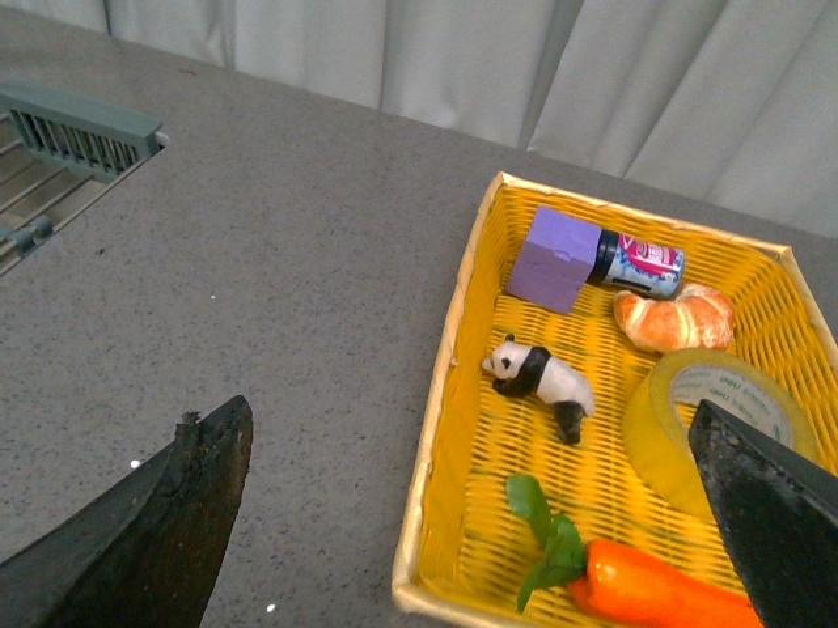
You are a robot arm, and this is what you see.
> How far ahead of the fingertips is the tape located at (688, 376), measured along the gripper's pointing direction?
233 mm
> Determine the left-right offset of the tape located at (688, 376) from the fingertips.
189 mm to the right
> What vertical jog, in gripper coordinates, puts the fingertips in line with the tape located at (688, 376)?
160 mm down
